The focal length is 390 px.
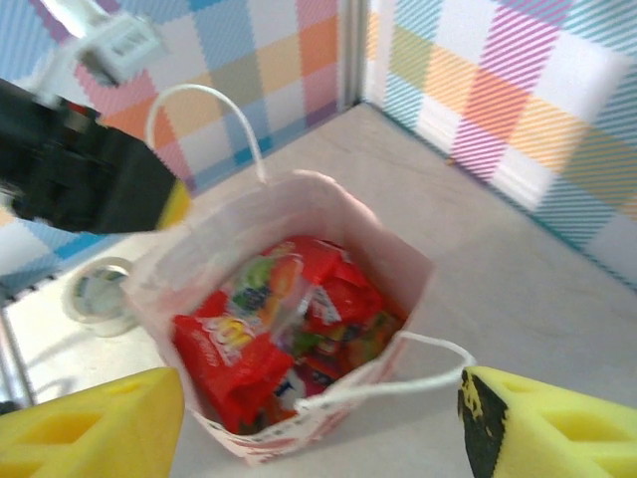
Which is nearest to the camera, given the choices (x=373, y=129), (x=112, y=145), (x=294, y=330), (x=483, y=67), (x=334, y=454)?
(x=112, y=145)

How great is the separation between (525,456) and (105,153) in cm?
22.6

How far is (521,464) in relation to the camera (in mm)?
67

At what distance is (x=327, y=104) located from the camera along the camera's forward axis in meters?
0.827

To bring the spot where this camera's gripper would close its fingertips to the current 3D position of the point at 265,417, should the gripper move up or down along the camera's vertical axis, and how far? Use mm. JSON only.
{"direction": "down", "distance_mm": 113}

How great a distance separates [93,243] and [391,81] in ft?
2.017

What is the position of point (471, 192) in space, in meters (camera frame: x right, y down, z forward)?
(0.262, -0.079, 0.649)

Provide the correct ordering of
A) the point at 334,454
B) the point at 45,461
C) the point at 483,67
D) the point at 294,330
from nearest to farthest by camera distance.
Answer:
the point at 45,461
the point at 294,330
the point at 334,454
the point at 483,67

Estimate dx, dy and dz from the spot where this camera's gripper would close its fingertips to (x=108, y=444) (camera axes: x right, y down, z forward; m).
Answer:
(-0.035, -0.002, -0.030)

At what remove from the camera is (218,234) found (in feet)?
1.112

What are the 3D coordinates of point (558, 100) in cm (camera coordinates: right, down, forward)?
(31.9, -18.2, 50.4)

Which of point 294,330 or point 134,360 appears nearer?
point 294,330

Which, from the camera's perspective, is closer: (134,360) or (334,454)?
(334,454)

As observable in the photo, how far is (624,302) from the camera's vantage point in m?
0.527

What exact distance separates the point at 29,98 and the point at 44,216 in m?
0.064

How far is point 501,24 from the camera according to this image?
512mm

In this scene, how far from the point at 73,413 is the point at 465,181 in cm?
67.9

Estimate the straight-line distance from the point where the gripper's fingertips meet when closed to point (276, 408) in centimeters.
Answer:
26.5

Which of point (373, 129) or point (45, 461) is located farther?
point (373, 129)

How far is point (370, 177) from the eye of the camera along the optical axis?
67.9 centimetres

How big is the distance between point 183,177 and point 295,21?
33.0 centimetres

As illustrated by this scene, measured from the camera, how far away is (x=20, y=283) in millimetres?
640

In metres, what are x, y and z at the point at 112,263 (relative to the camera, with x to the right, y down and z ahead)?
(-0.284, 0.033, 0.550)

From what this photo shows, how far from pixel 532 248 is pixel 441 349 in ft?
0.727

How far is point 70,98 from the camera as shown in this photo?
505 mm

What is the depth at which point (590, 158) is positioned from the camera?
0.509 m

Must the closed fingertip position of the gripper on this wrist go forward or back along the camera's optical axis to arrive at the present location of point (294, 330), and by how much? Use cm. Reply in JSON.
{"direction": "forward", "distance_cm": 19.4}
